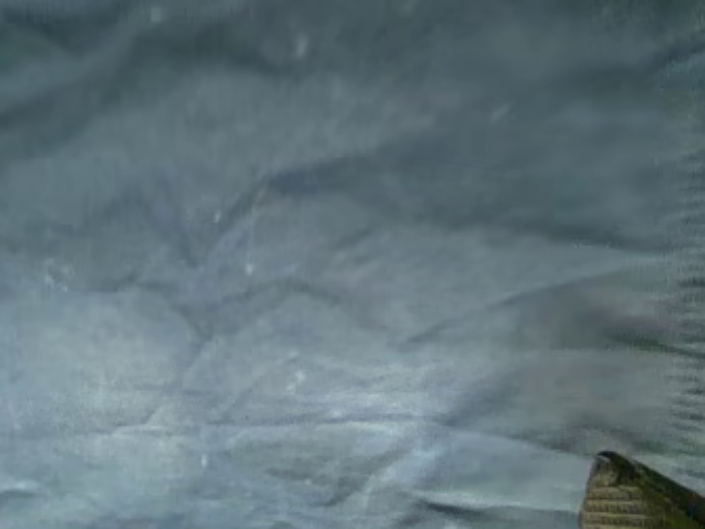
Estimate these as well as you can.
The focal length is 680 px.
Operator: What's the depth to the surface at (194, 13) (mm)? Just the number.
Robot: 170
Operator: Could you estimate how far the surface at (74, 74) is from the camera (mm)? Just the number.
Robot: 180
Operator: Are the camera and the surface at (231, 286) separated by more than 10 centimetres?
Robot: yes
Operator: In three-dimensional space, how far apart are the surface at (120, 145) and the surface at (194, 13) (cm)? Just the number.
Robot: 4.3
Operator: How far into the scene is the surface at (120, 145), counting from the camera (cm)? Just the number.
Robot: 18.7
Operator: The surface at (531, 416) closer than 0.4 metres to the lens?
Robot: yes
